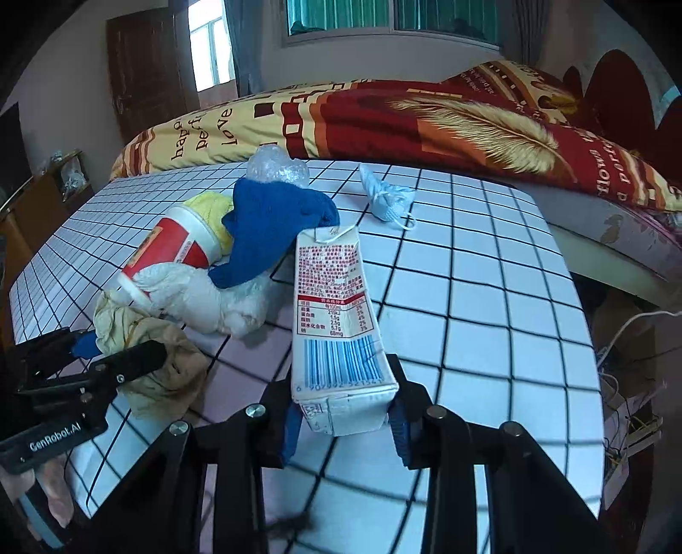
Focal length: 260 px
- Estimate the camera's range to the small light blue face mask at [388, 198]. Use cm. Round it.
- 22 cm
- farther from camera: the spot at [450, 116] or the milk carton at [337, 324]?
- The spot at [450, 116]
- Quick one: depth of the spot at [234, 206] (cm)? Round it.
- 14 cm
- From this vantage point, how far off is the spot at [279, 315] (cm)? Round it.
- 18 cm
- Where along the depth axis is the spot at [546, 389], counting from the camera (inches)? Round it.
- 5 in
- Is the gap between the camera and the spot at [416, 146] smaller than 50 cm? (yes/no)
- Yes
